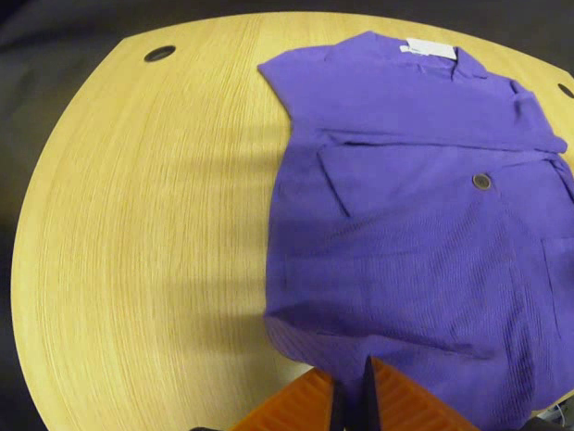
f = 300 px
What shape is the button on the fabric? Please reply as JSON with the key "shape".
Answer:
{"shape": "round"}
The surface at [173, 72] vs the surface at [402, 156]: is the first one nearer the camera?
Answer:
no
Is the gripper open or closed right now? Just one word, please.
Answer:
Closed
How far is the surface at [399, 173] located from the wooden table @ [131, 229]? Use a full sentence.
Answer:
In the real scene, the surface at [399, 173] and the wooden table @ [131, 229] are separated by 29 centimetres, point to point.
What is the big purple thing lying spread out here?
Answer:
It is a purple garment that looks like a shirt.
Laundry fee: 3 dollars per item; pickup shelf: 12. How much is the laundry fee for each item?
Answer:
The laundry fee is 3 dollars per item.
What's the depth to the wooden table @ [131, 229]? Use a full sentence.
Answer:
Measured from the camera, the wooden table @ [131, 229] is 28 centimetres away.
